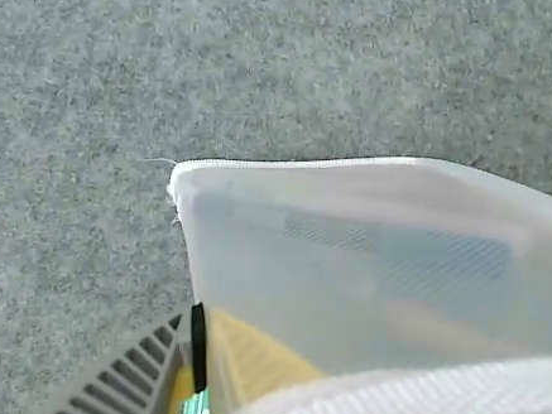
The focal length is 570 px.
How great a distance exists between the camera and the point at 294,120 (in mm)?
291

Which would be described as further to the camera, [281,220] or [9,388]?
[9,388]

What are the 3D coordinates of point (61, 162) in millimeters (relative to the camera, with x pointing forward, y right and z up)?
(264, -101, 21)

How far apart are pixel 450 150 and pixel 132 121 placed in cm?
16.3

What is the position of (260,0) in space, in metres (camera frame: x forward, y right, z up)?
(0.291, -0.008, 0.102)

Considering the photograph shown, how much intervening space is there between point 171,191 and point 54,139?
5.9cm

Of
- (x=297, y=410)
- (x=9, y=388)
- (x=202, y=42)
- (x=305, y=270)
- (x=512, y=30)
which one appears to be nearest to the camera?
(x=297, y=410)

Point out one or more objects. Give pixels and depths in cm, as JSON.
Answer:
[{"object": "pouch", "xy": [372, 279], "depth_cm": 19.0}]

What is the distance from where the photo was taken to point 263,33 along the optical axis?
11.44 inches

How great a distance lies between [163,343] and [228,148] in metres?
0.20

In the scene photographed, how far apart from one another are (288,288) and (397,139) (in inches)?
5.65

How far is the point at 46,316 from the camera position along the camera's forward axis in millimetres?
258

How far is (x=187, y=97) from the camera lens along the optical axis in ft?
0.92

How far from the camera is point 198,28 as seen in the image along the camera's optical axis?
0.930 ft

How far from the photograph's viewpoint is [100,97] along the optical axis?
0.27m

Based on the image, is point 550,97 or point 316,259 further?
point 550,97

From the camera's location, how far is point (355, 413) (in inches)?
2.71

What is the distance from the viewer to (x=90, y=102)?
26.9 centimetres
